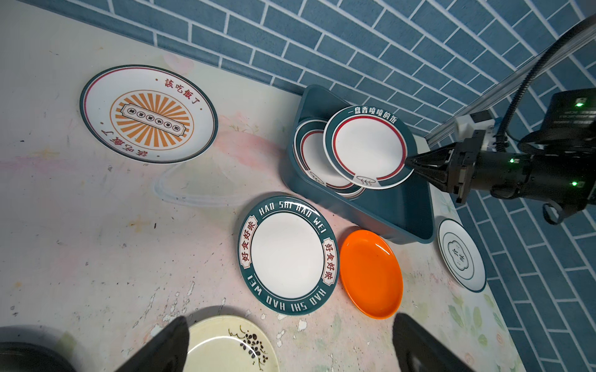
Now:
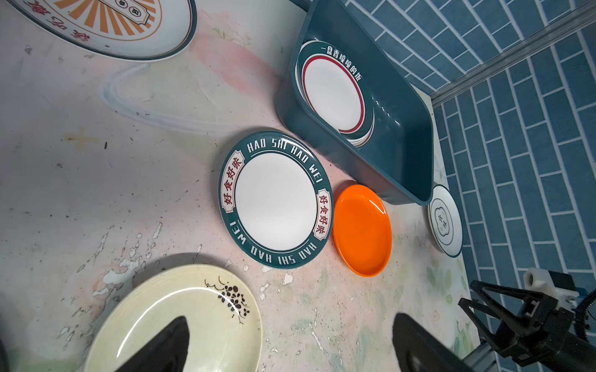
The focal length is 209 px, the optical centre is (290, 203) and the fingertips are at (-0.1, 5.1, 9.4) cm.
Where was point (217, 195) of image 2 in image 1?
[236, 254]
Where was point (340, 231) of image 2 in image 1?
[348, 275]
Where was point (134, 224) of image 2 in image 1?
[173, 285]
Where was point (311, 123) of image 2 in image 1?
[308, 186]
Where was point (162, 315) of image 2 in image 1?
[194, 363]
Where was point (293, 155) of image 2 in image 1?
[298, 212]
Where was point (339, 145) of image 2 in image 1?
[336, 200]
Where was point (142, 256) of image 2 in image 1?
[179, 311]
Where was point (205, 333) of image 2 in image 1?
out of view
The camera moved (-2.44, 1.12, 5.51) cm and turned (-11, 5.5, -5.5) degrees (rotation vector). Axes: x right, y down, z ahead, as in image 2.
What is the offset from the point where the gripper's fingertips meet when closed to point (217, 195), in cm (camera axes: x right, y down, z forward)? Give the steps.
Same point in image 1: (236, 254)
Lens distortion: small, but non-square pixels can throw off triangulation
Depth ≈ 26.0 cm
Right of the camera = (x − centre x) × depth / focal length = (217 − 290) × 26.0 / 209 = -9.1 cm
Down from the camera = (y − centre y) × depth / focal length = (195 − 203) × 26.0 / 209 = -1.0 cm
From the fingertips = (right, down, depth) − fingertips = (-9.1, -1.0, 26.0) − (-0.1, 5.1, 9.4) = (-9.0, -6.1, 16.6) cm
Would closing now pinch that exact spot? no
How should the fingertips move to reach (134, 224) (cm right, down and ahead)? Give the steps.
Same point in image 1: (173, 285)
Lens distortion: small, but non-square pixels can throw off triangulation
Depth ≈ 21.0 cm
Right of the camera = (x − centre x) × depth / focal length = (134 − 290) × 21.0 / 209 = -15.7 cm
Down from the camera = (y − centre y) × depth / focal length = (224 − 203) × 21.0 / 209 = 2.1 cm
From the fingertips = (right, down, depth) − fingertips = (-15.7, 2.1, 21.0) − (-0.1, 5.1, 9.4) = (-15.6, -3.0, 11.6) cm
Would closing now pinch that exact spot? no
